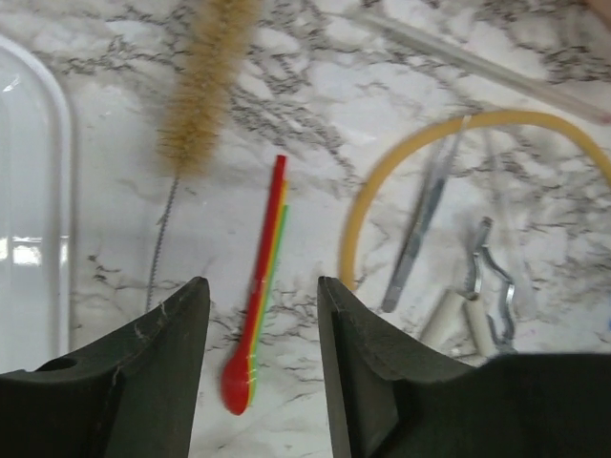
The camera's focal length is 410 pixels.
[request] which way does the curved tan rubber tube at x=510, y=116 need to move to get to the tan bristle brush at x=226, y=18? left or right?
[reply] left
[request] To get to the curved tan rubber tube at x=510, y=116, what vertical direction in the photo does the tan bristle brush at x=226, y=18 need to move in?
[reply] down
